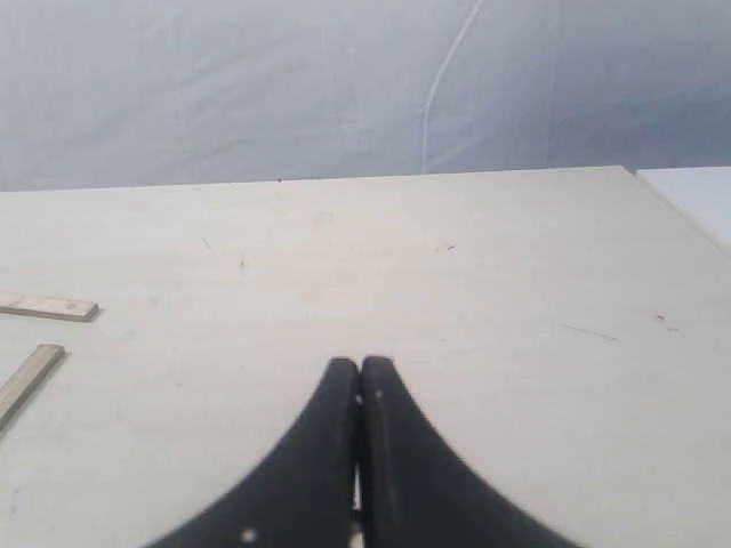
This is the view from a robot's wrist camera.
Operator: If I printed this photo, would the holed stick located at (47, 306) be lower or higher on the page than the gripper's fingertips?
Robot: In the photo, the holed stick located at (47, 306) appears higher than the gripper's fingertips.
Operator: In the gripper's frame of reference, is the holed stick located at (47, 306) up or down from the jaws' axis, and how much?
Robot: Move 5.4 inches down.
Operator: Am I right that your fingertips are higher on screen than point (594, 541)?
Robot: Yes.
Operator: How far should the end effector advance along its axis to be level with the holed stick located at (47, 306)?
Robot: 12.9 inches more.
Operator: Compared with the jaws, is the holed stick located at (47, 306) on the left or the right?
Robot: The answer is left.
